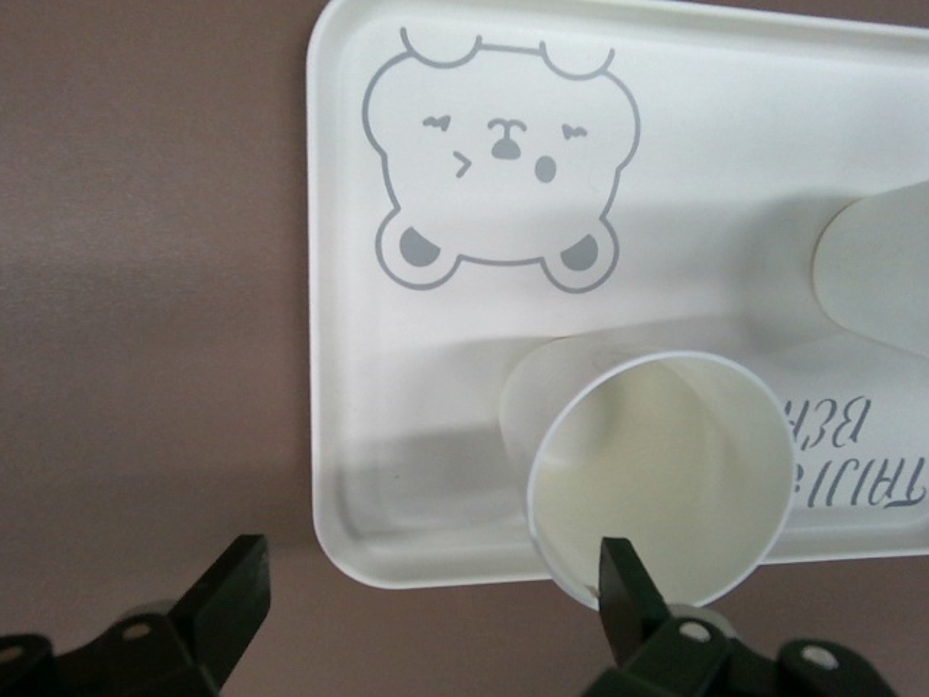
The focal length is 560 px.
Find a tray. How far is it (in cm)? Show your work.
Position in the image: (537, 170)
Opposite edges: (309, 294), (812, 294)
Size in pixels = 812 − 309 = 503 px
True size ≈ 20.6 cm
Distance from the camera = focal length × true size ÷ size in pixels = 560 × 20.6 ÷ 503 = 22.9 cm
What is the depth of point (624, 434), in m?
0.24
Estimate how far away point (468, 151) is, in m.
0.20
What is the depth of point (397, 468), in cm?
22.3
